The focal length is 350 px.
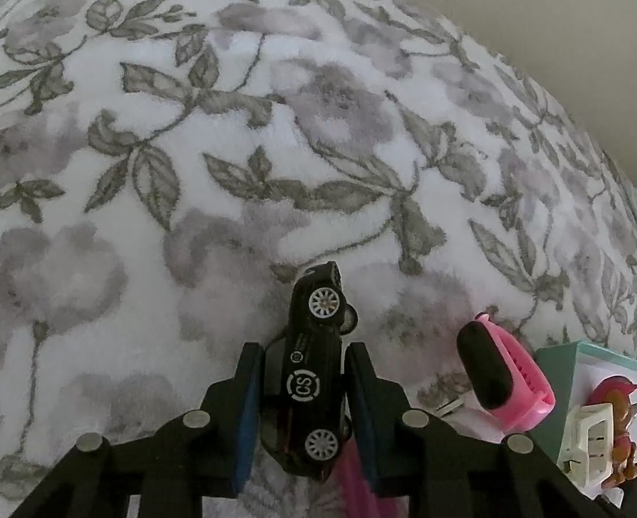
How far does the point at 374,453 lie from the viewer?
0.07 metres

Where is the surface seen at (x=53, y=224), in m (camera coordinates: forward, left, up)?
(0.117, 0.110, 0.015)

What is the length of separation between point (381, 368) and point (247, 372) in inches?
2.67

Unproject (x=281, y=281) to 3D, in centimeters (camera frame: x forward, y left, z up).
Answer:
(14.3, 1.5, -0.9)

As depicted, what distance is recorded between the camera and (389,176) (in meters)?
0.17

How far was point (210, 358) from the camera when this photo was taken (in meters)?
0.12

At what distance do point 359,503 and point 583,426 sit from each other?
0.14m

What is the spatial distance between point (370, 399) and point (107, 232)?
116 mm

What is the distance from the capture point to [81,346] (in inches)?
4.29

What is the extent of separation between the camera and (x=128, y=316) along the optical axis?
0.389 feet

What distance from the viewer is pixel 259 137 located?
0.16 metres

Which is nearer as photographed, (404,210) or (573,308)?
(404,210)

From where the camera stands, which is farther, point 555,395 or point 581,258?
point 581,258

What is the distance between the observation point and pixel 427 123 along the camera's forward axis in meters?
0.19

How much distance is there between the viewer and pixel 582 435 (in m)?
0.14

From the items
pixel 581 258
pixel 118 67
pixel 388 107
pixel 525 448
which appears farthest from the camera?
pixel 581 258

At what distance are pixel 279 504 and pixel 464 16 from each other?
1.396 ft

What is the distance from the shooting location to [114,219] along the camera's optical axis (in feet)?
0.42

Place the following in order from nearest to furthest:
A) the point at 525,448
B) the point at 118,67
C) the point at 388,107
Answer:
1. the point at 525,448
2. the point at 118,67
3. the point at 388,107

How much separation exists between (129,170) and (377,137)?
0.12m

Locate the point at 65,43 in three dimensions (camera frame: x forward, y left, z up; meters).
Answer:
(0.141, 0.149, 0.131)

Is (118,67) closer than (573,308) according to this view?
Yes

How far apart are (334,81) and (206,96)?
73mm
